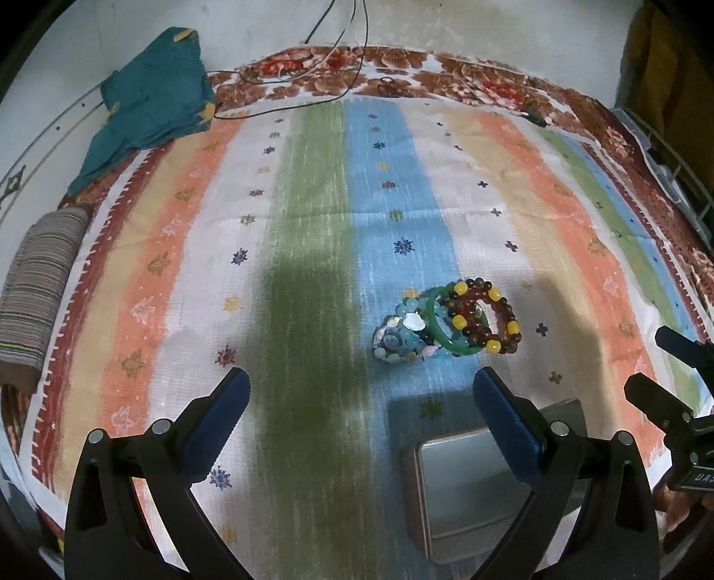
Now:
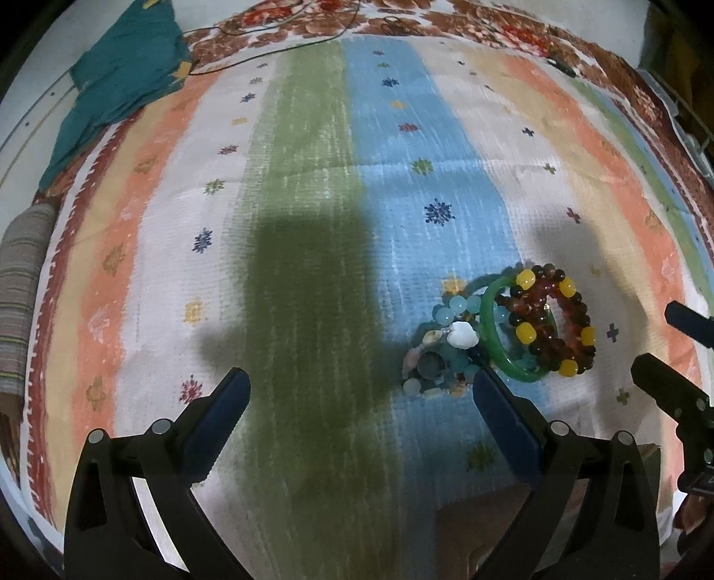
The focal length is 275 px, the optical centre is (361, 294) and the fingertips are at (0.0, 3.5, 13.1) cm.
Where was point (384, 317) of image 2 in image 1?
[363, 310]
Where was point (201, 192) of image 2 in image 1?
[236, 222]
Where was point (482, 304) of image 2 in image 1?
[426, 302]
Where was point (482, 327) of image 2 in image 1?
[427, 317]
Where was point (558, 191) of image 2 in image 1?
[499, 229]
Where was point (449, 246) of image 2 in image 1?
[409, 268]
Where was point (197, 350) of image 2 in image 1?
[233, 328]
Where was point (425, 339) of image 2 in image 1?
[388, 322]
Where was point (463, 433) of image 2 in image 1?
[416, 390]
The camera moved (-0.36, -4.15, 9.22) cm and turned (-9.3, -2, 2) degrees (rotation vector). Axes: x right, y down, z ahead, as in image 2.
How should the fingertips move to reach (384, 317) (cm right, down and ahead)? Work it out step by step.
In image 1: (363, 310)
Lens distortion: small
Corrected for the turn = (363, 310) rotated by (9.3, 2, -2) degrees = (372, 265)
Shift in y = 265 − 317 = -52 px
Pixels from centre = 265 − 294 = -29 px
Depth = (focal length × move down − pixels from centre × move ahead) ÷ shift = (275 × (-4.15) − (-29) × 9.22) ÷ (-52) = (-1141.25 − (-267.38)) ÷ (-52) = -873.87 ÷ (-52) = 16.8 cm
Right of the camera = (x − centre x) × depth ÷ focal length = (384 − 361) × 16.8 ÷ 275 = 1.4 cm
Down from the camera = (y − centre y) × depth ÷ focal length = (317 − 294) × 16.8 ÷ 275 = 1.4 cm
Offset = (right, down, depth) − fingertips = (1.4, 1.4, 16.8) − (0.0, 3.5, 13.1) = (1.4, -2.1, 3.7) cm
If I closed now, would that point be between the fingertips? no
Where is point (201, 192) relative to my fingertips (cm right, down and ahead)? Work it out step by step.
In image 1: (236, 222)
Lens distortion: too large to triangulate
Depth by eye ≈ 21.1 cm
Right of the camera ≈ -15.0 cm
Down from the camera ≈ -9.5 cm
Offset = (right, down, depth) − fingertips = (-15.0, -9.5, 21.1) − (0.0, 3.5, 13.1) = (-15.0, -13.0, 8.0) cm
If I closed now, would that point be between the fingertips? no
